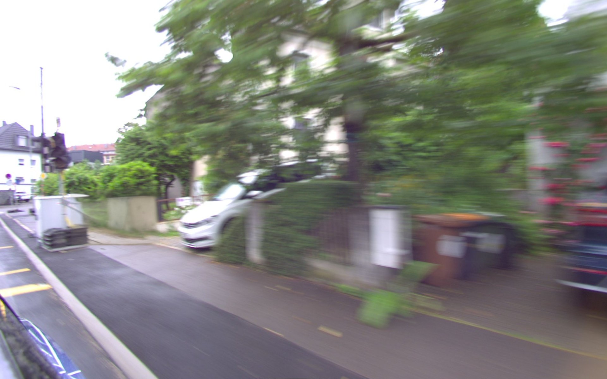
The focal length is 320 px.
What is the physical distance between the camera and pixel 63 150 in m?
8.07

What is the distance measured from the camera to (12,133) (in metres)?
46.5

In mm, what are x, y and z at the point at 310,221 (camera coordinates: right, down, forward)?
(165, 454, 4402)

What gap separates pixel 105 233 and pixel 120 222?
108 cm

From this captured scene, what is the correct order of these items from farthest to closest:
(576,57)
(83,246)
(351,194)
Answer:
1. (83,246)
2. (351,194)
3. (576,57)

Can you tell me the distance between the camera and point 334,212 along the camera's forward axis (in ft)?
13.6

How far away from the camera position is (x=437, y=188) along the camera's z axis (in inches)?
265

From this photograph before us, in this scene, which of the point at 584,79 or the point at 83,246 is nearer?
the point at 584,79

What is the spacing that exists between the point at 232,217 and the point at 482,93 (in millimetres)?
5299

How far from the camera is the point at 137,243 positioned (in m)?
9.05

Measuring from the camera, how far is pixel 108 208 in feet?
37.8

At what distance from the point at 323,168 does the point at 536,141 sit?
16.4 ft

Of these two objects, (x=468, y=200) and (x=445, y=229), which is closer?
(x=445, y=229)

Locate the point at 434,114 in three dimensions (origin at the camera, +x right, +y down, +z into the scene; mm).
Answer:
(1444, -771, 3362)

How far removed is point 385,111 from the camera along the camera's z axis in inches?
150

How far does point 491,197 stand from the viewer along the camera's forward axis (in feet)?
20.6

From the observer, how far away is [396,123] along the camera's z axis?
162 inches

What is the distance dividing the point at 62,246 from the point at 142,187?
3.99 metres

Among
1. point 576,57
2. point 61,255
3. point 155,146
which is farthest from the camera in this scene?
point 155,146

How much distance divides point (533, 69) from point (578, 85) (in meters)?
2.68

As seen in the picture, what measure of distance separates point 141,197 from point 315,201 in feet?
30.2

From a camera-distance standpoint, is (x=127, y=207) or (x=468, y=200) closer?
(x=468, y=200)

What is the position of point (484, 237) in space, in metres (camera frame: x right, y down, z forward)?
(2.60, 0.67, 4.43)
